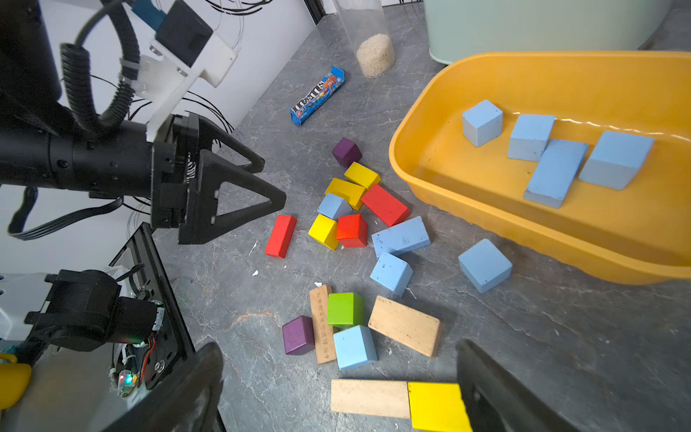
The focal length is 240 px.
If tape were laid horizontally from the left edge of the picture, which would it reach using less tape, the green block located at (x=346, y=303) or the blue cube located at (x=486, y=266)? the green block
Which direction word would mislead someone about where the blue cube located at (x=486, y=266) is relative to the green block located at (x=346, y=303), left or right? left
